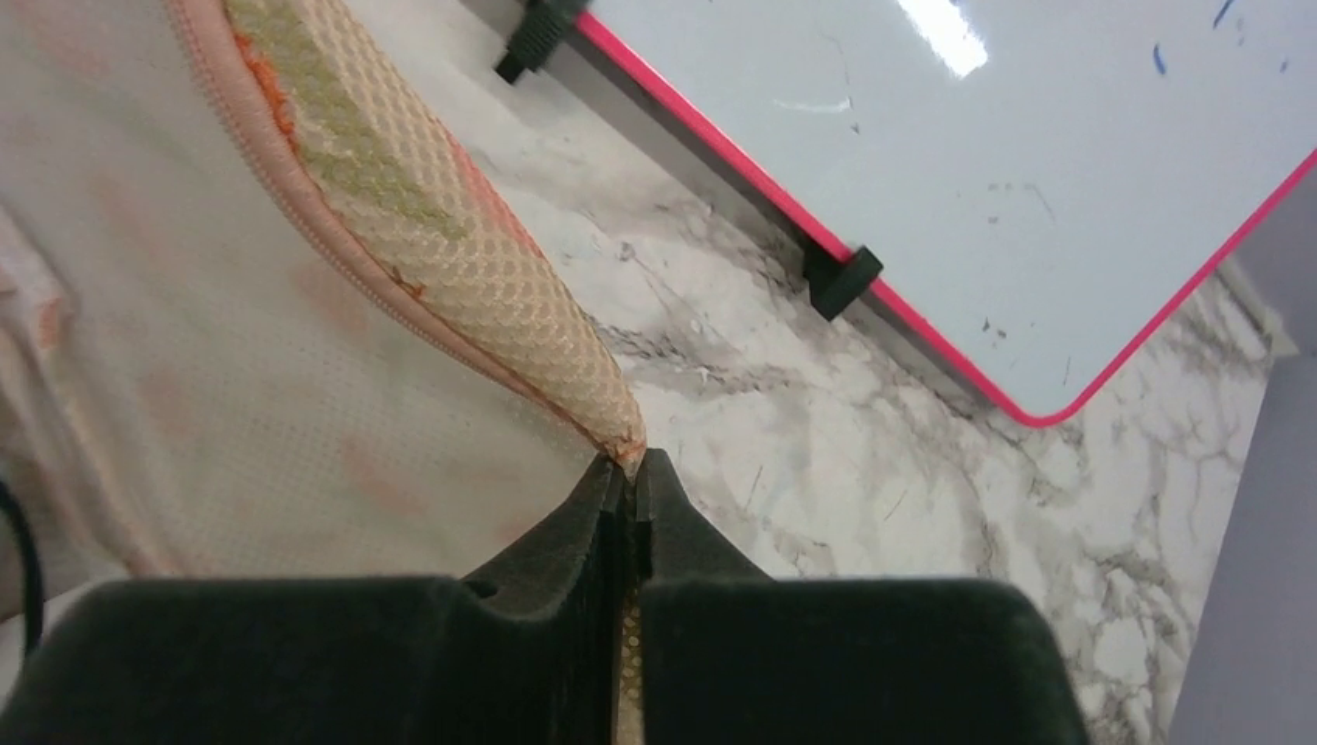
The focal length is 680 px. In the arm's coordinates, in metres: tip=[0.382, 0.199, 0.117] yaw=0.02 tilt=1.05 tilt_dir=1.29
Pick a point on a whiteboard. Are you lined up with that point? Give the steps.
Whiteboard: pixel (1049, 148)
Where the gripper would land, going straight down: (514, 455)
Error right in the image ≈ 0.196 m
Error up in the image ≈ 0.122 m
Image right, in the arm's axes = (cos(yaw), sin(yaw)) = (cos(0.02), sin(0.02)) = (1.000, 0.020)
Image up, in the arm's axes = (-sin(yaw), cos(yaw)) = (-0.020, 1.000)
Move = error right × image right + error up × image up = 0.196 × (1.000, 0.020) + 0.122 × (-0.020, 1.000) = (0.194, 0.126) m
New position = tip + move = (0.382, 0.199) + (0.194, 0.126) = (0.576, 0.325) m
Distance to move = √(0.194² + 0.126²) = 0.231 m
Lined up (within 0.02 m)? 0.231 ≥ 0.02, so no
